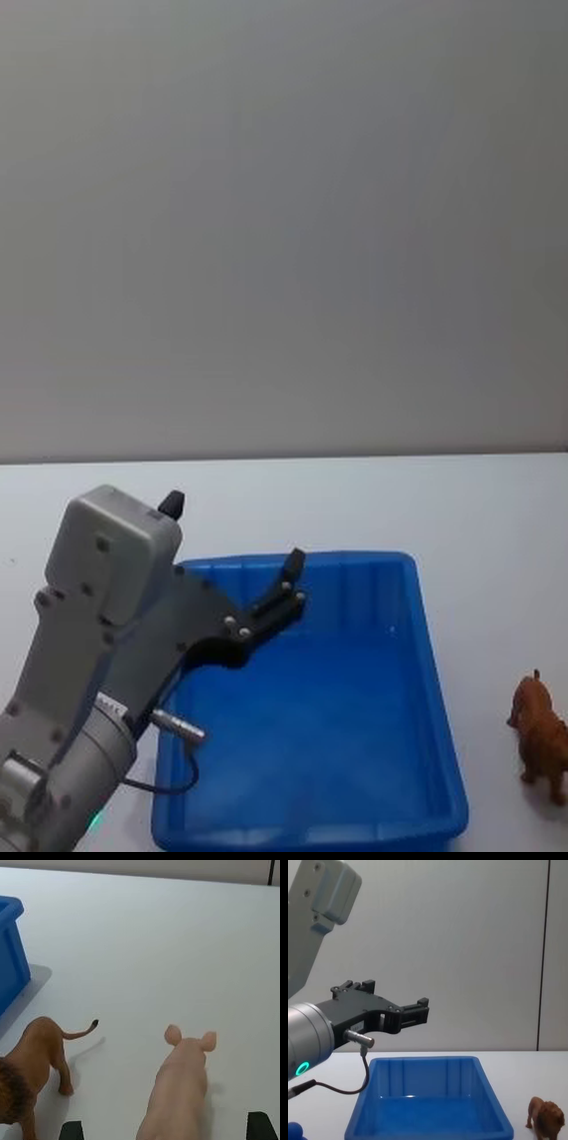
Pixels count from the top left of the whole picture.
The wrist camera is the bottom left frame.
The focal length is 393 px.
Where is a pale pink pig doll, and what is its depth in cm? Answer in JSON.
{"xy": [176, 1102], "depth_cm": 18.8}
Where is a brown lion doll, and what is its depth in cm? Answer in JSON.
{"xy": [12, 1072], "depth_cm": 19.2}
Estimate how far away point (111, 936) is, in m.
0.404
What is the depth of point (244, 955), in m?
0.368
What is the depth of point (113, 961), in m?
0.370
